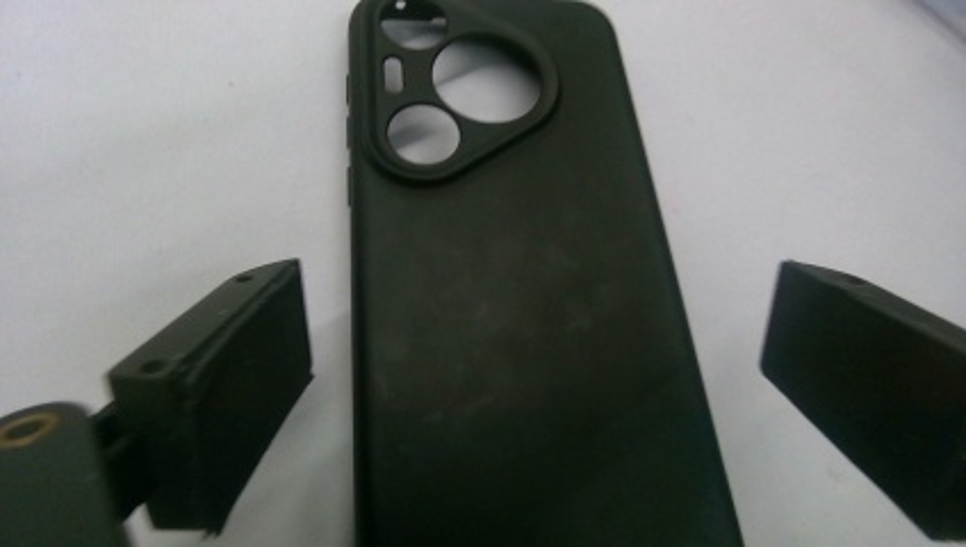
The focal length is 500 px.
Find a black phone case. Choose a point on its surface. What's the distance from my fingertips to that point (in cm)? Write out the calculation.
Where the fingertips would meet: at (527, 282), depth ~ 11.2 cm
Black phone case: at (534, 429), depth ~ 10.3 cm
Ahead = object depth - fingertip depth = 10.3 - 11.2 = -0.9 cm
Right of the fingertips ~ 0.1 cm
Down from the fingertips ~ 3.1 cm
Straight-line distance = sqrt(ahead**2 + right**2 + down**2) = sqrt((-0.9)**2 + 0.1**2 + 3.1**2) = 3.2 cm
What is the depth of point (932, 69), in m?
0.173
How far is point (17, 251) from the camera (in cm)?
11.1
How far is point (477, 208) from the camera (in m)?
0.119
